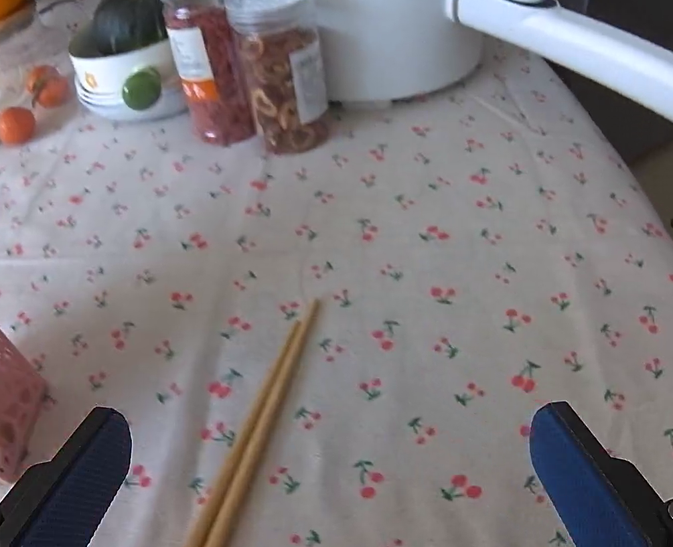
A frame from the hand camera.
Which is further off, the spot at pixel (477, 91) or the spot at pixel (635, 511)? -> the spot at pixel (477, 91)
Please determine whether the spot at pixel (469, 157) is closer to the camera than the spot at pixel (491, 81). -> yes
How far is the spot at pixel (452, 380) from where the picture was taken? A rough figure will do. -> 233 mm
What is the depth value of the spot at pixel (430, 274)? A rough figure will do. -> 277 mm
